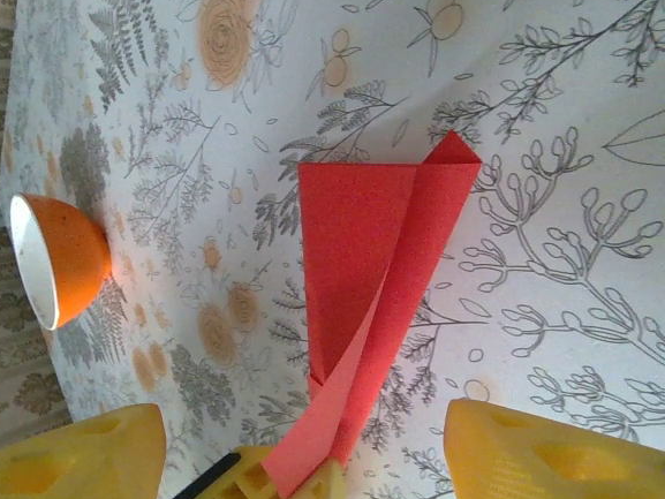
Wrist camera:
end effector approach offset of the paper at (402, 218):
6.8 centimetres
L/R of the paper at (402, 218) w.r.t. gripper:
Right
